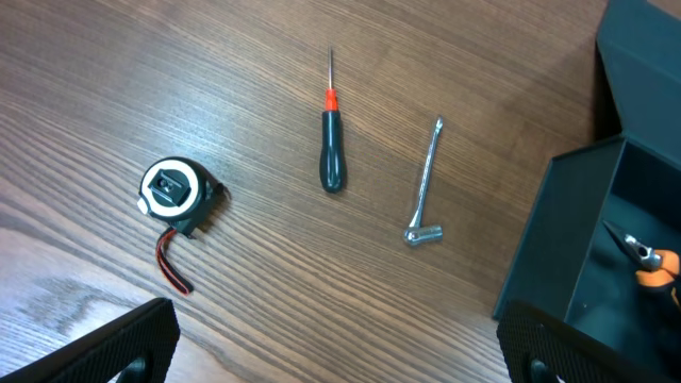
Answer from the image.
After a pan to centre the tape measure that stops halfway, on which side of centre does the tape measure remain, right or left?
Left.
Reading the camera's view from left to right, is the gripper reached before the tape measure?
No.
